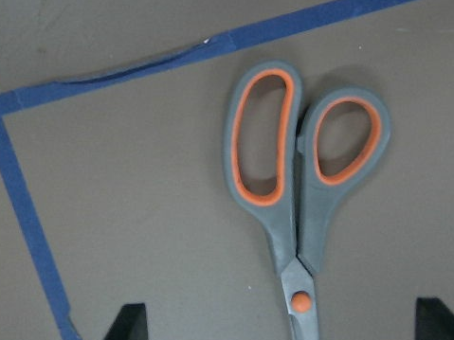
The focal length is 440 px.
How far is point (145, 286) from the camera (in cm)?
22.0
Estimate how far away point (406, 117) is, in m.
0.212
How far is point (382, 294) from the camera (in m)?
0.227
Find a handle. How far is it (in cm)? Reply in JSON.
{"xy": [272, 208], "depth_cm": 20.5}
